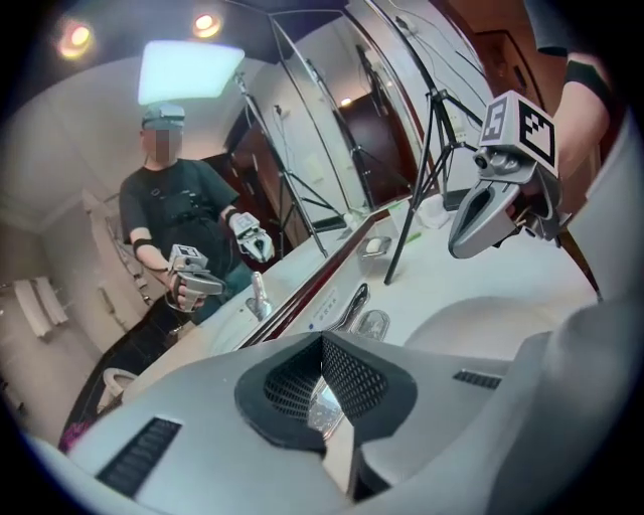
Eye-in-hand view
How far are pixel (288, 284) and pixel (406, 142) from each other?
A: 127.0 cm
B: 85.6 cm
C: 188.2 cm
=> B
Depth of pixel (406, 142) from the viewer?
A: 57.4 cm
B: 95.1 cm
=> A
Compute the norm of the vector from pixel (275, 140) to pixel (307, 222).
A: 538.8 cm
B: 74.7 cm
C: 144.4 cm
D: 278.9 cm
=> B
